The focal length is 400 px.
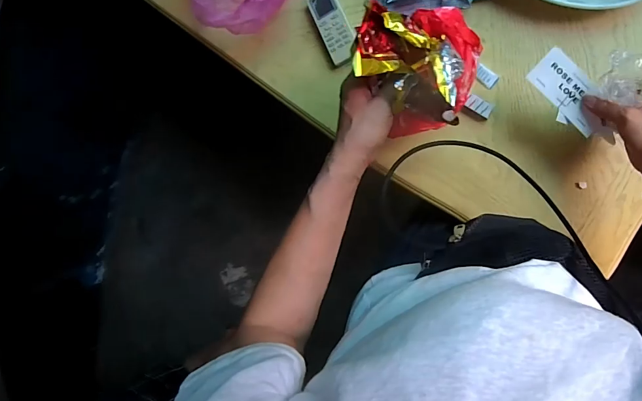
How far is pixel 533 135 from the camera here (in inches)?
18.29

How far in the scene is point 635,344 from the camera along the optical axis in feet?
0.61

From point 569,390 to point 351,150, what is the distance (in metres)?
0.28

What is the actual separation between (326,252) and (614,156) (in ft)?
1.27

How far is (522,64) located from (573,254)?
0.873ft

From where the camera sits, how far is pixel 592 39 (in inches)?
15.94

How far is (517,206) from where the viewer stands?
19.21 inches

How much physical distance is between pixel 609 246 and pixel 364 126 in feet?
1.23

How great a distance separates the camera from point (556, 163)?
45.8 centimetres

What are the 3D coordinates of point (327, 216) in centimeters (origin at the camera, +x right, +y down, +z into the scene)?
(0.6, 1.5, 39.0)

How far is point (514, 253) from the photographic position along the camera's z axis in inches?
13.65

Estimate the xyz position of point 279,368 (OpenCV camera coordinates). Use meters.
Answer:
(-0.029, 0.101, 0.231)

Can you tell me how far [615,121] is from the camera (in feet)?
1.08

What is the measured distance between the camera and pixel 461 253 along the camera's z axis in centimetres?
36.9

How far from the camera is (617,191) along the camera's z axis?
1.388ft

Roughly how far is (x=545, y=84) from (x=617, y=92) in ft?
0.27

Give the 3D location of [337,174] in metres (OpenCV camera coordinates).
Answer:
(0.016, -0.024, 0.382)
